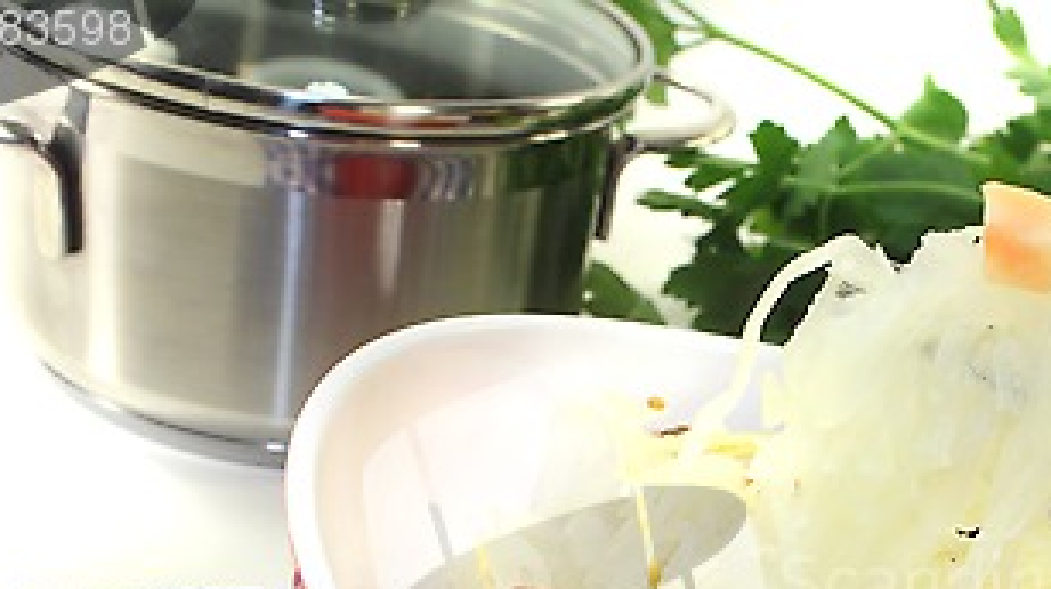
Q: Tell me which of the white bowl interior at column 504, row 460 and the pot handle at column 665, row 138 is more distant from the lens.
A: The pot handle.
